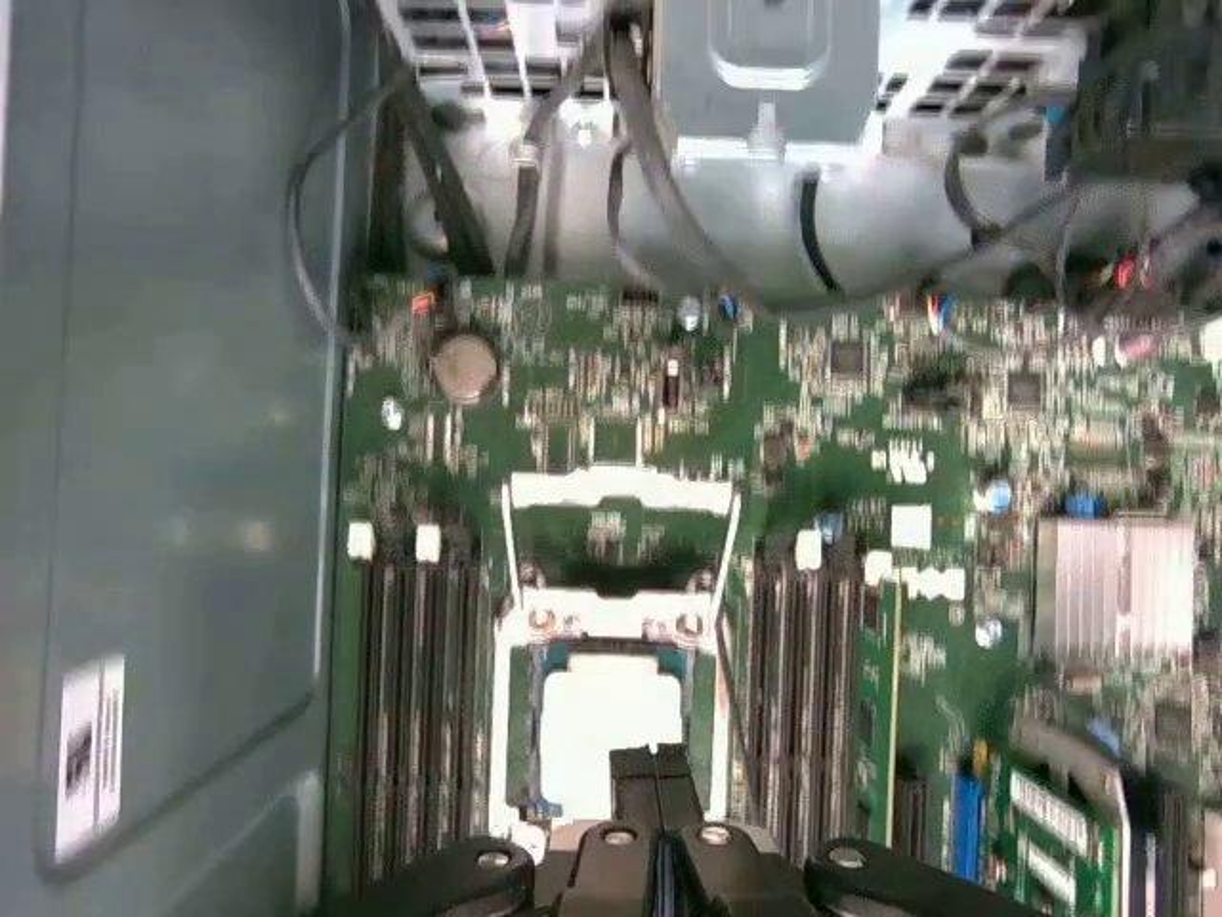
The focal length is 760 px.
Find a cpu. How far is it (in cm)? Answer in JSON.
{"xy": [583, 717], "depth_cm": 23.5}
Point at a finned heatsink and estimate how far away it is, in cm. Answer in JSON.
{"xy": [1117, 587], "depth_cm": 23.4}
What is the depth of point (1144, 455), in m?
0.243
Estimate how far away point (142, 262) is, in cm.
14.3
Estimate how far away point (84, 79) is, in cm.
12.6
